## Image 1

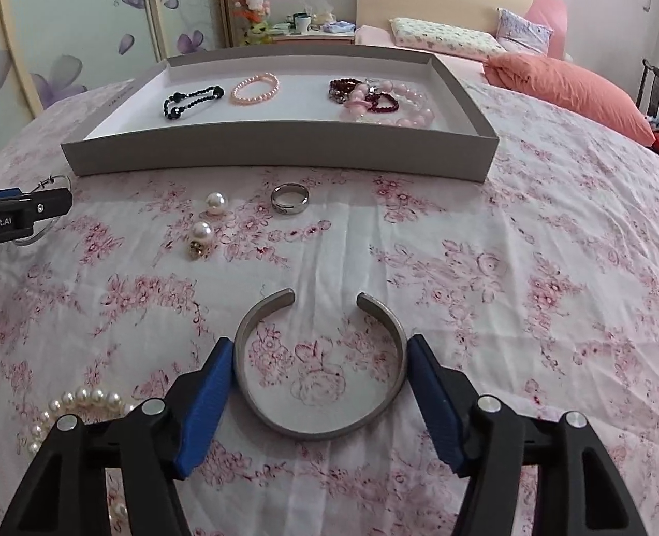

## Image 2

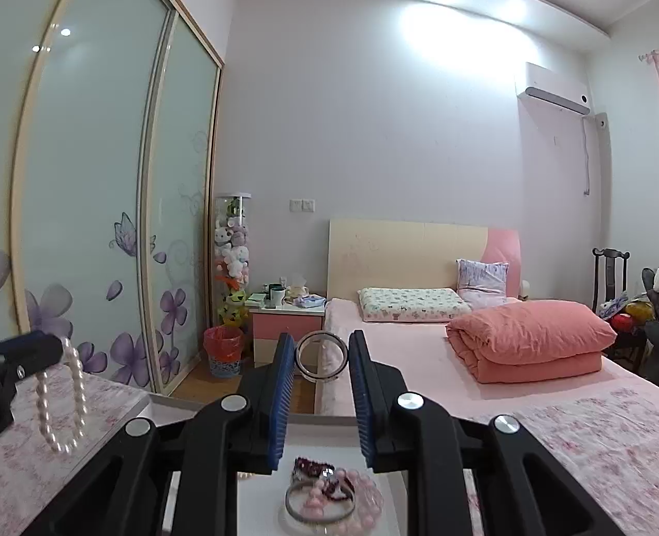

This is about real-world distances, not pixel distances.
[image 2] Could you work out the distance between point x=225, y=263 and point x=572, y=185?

Point x=572, y=185 lies at a distance from point x=225, y=263 of about 2.904 meters.

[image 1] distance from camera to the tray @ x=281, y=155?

In camera coordinates, the tray @ x=281, y=155 has a depth of 0.184 meters.

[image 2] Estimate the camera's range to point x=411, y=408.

The camera is separated from point x=411, y=408 by 0.074 meters.

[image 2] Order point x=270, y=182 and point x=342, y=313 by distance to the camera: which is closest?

Point x=270, y=182 and point x=342, y=313 differ in depth, and the closer of them is point x=342, y=313.

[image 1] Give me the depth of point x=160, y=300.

The distance between the lens and point x=160, y=300 is 0.135 meters.

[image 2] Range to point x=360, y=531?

From the lens, point x=360, y=531 is about 0.209 meters away.

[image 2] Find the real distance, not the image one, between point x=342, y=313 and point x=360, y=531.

The actual distance between point x=342, y=313 and point x=360, y=531 is close to 1.661 meters.

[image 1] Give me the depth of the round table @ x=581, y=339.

The range from the camera to the round table @ x=581, y=339 is 0.122 meters.

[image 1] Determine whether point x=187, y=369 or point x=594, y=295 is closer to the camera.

Between point x=187, y=369 and point x=594, y=295, the one closer to the camera is point x=187, y=369.

